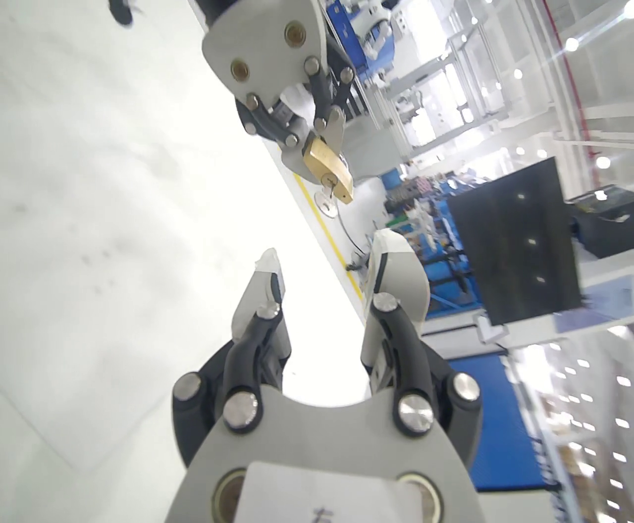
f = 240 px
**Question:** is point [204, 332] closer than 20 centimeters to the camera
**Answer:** no

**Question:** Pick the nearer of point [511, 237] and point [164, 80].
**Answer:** point [164, 80]

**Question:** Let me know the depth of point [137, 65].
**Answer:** 30.3 centimeters

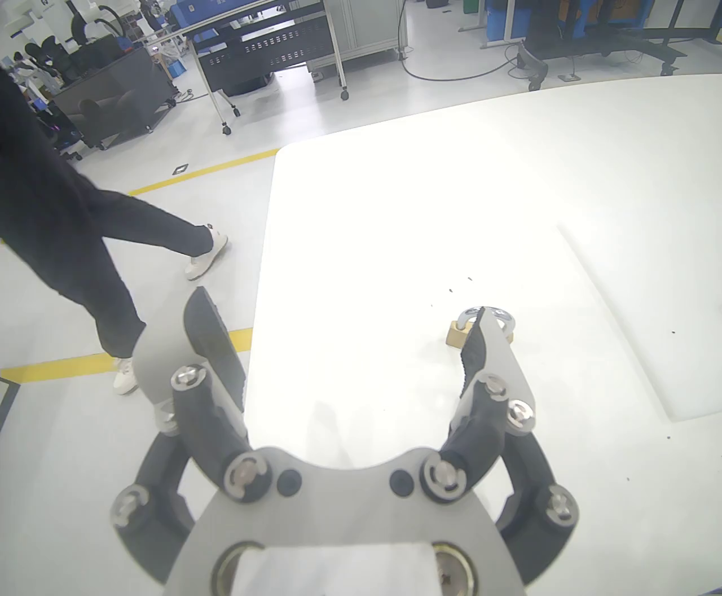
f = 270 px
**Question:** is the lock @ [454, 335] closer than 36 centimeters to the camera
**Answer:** yes

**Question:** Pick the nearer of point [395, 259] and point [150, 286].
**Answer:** point [395, 259]

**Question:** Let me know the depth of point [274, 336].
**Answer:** 26.5 centimeters

